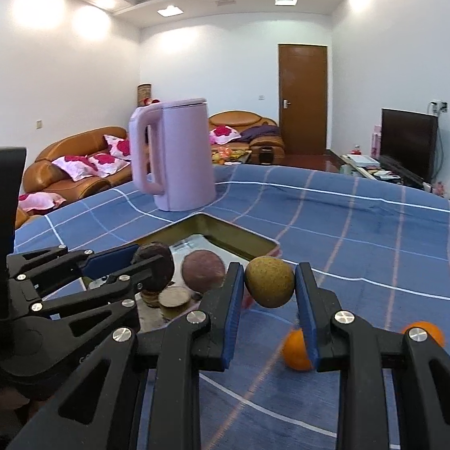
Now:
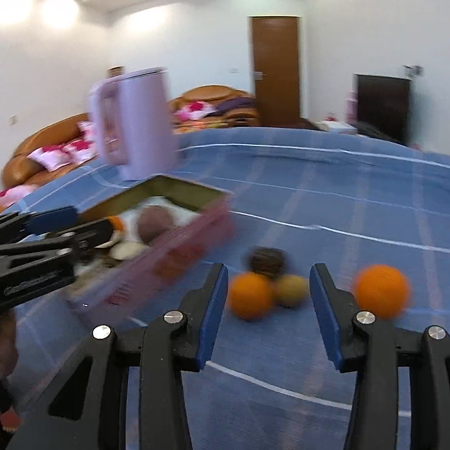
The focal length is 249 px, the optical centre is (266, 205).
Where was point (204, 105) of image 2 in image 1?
[230, 131]
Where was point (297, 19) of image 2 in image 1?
[324, 48]
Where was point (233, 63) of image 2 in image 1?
[260, 90]
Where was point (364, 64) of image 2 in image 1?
[389, 97]
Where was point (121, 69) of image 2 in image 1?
[150, 87]
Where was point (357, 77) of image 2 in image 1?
[383, 111]
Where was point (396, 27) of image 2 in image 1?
[423, 61]
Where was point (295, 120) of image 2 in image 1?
[320, 152]
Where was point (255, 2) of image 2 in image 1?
[284, 29]
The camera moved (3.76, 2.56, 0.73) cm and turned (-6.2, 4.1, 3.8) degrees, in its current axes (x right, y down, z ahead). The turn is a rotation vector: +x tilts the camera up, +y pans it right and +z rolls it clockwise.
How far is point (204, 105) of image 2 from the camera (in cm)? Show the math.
Same point in image 1: (230, 131)
Lens distortion: too large to triangulate
Depth by eye ≈ 331.0 cm
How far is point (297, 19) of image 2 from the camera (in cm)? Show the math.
Same point in image 1: (324, 48)
Lens distortion: too large to triangulate
Depth by eye ≈ 343.4 cm
